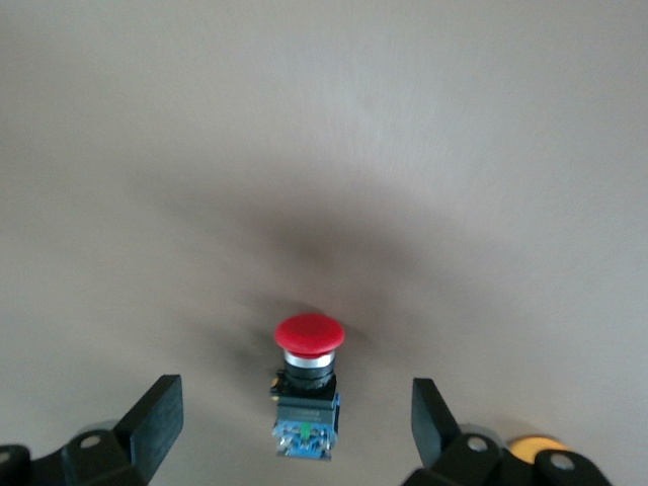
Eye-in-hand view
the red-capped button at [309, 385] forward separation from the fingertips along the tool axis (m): 0.05
